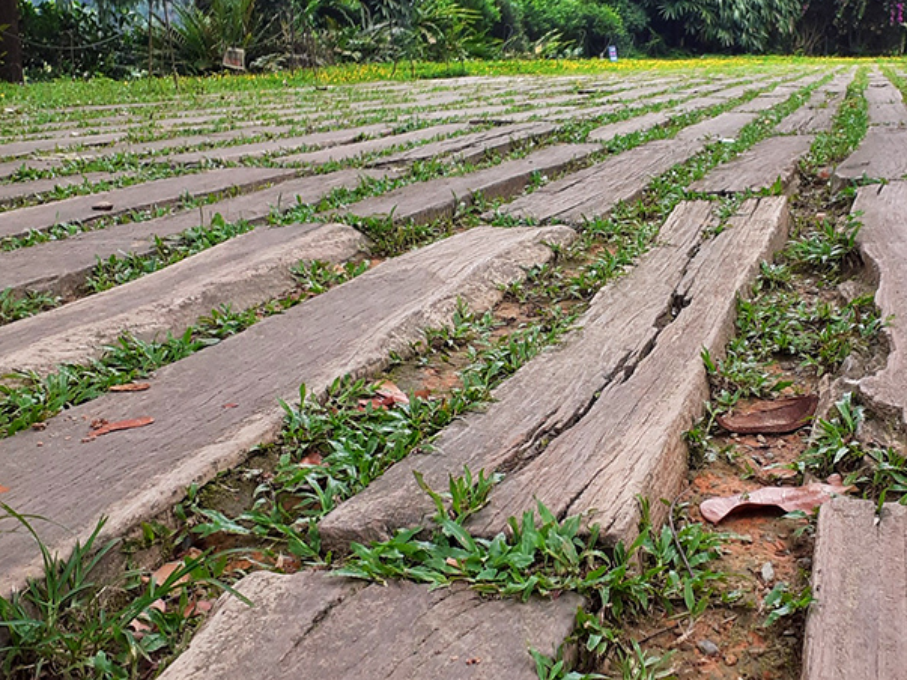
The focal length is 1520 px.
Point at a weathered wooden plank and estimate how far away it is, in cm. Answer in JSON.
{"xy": [537, 390], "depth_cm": 173.9}
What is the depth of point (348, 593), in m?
1.339
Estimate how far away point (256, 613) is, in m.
1.312
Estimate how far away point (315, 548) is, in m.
1.424
